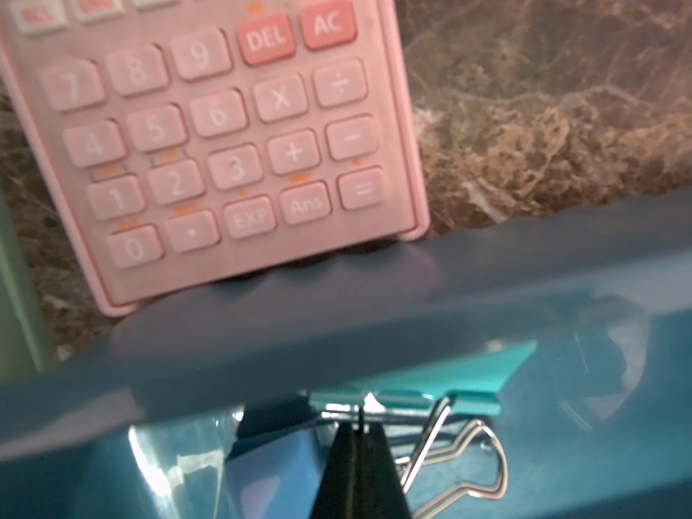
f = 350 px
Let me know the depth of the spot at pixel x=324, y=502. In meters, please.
around 0.066m
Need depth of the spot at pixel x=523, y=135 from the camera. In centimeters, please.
around 8.9cm
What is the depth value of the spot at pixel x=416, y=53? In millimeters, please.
around 83mm
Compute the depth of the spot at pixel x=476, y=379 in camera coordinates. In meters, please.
around 0.103m
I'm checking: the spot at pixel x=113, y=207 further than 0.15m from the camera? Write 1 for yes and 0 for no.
0
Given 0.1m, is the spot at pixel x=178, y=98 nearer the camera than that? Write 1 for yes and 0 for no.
1
